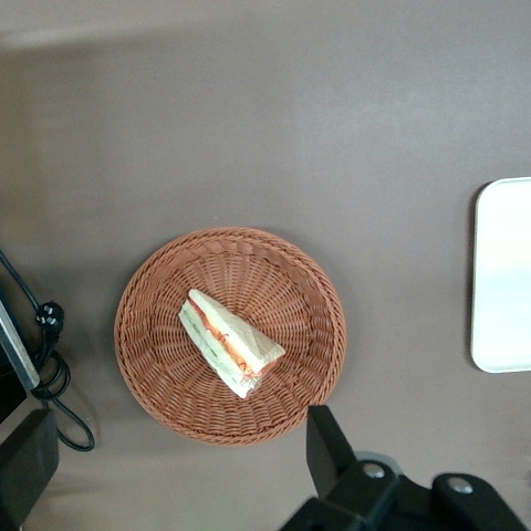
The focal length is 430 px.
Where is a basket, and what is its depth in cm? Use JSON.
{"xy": [158, 372], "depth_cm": 58.9}
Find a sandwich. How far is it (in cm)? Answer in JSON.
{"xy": [230, 342], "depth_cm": 49.6}
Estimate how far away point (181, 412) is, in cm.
58.1
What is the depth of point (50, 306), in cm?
57.4
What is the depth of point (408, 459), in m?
0.63
